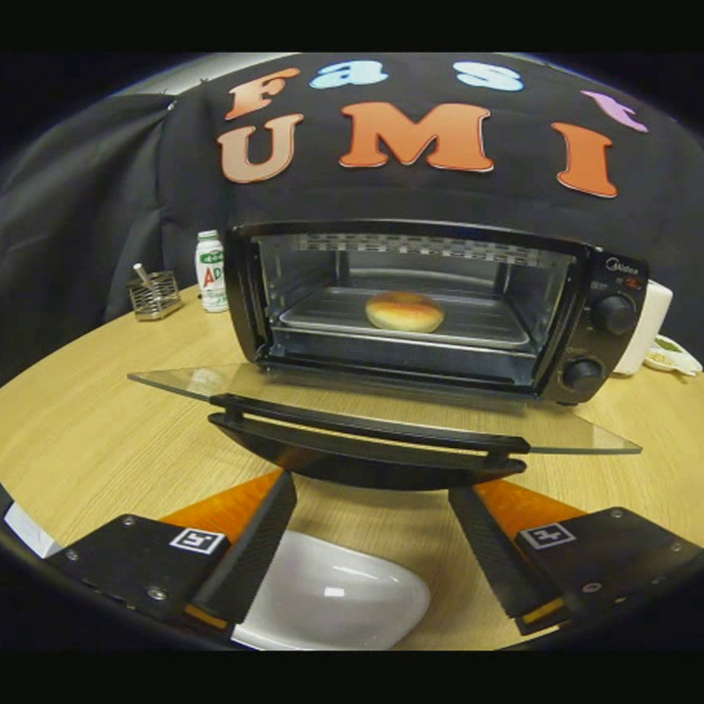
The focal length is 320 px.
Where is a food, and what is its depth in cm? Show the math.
Pixel: (403, 311)
Endpoints: (365, 308), (443, 315)
Span in the image = sqrt((443 - 365)^2 + (315 - 308)^2) = 78 px
Physical span ≈ 7.9 cm
Depth = focal length * physical span / span in the image = 320 * 7.9 / 78 = 32.4 cm
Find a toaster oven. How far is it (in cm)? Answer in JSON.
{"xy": [538, 294], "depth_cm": 27.5}
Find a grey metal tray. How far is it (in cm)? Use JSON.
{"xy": [481, 324], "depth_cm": 31.9}
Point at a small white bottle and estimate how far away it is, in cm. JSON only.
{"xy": [207, 238], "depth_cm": 51.9}
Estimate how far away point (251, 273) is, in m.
0.293
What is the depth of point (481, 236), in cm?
23.0
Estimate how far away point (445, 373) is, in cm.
30.5
